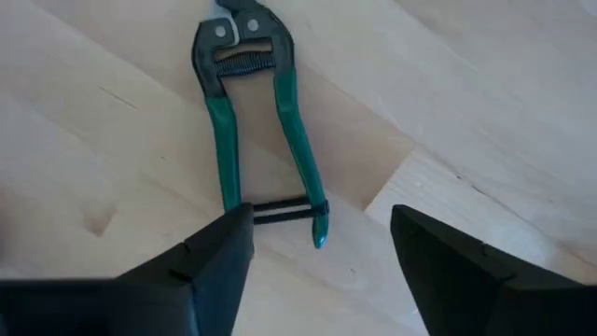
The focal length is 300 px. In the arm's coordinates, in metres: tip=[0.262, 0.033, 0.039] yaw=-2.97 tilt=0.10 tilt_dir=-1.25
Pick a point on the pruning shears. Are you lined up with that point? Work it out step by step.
Pruning shears: at (289, 110)
Where the gripper would land: (320, 182)
Error right in the picture: about -0.015 m
Error up in the picture: about 0.035 m
Picture right, in the arm's axes = (cos(yaw), sin(yaw)) = (cos(-2.97), sin(-2.97)) = (-0.985, -0.171)
Picture up, in the arm's axes = (-sin(yaw), cos(yaw)) = (0.171, -0.985)
Move = error right * picture right + error up * picture up = -0.015 * (-0.985, -0.171) + 0.035 * (0.171, -0.985) = (0.021, -0.032) m
New position = tip + move = (0.262, 0.033) + (0.021, -0.032) = (0.283, 0.001) m
Distance to move = sqrt(0.021^2 + (-0.032)^2) = 0.038 m
Lined up (within 0.02 m)? 0.038 >= 0.02, so no
